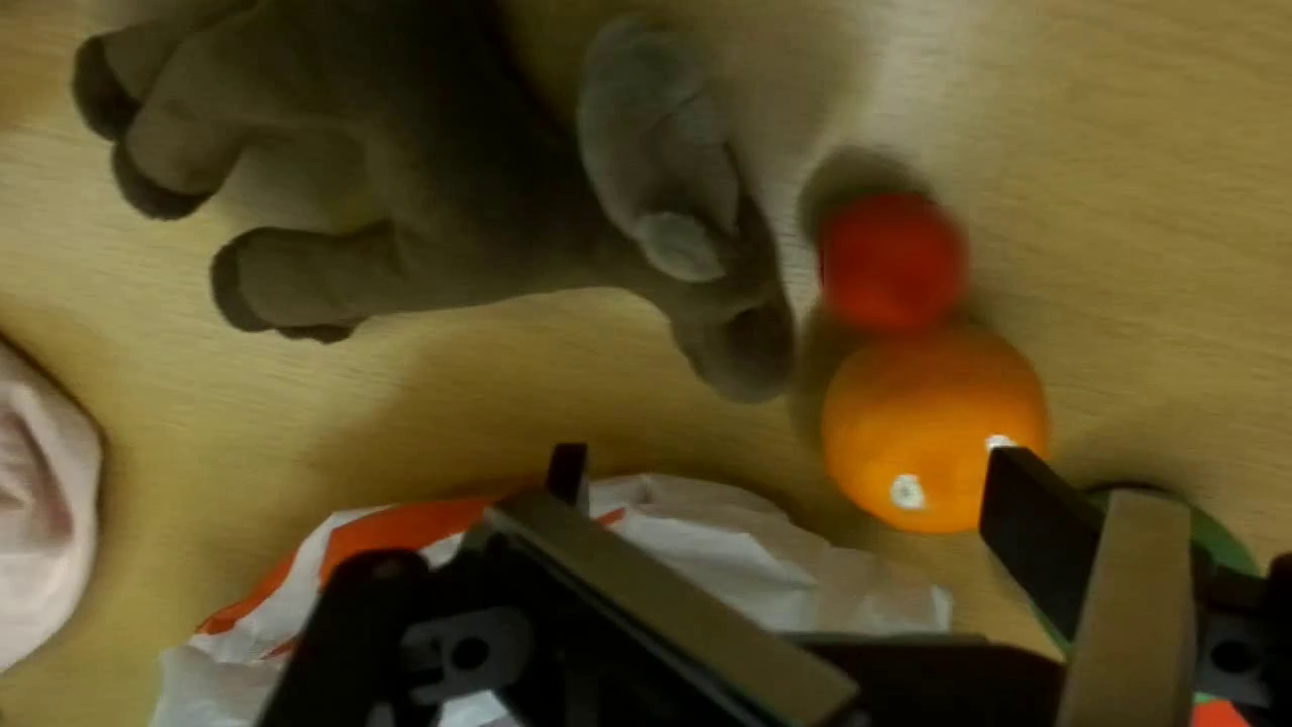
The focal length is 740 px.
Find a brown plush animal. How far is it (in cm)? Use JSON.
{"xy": [454, 202], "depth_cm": 20.2}
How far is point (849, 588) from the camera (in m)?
0.288
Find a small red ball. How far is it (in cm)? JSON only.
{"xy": [893, 265], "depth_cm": 21.9}
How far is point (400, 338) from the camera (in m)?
0.293
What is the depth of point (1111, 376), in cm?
28.3
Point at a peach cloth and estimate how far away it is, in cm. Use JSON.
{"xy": [40, 505], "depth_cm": 31.8}
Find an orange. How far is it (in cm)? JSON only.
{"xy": [929, 429], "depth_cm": 23.5}
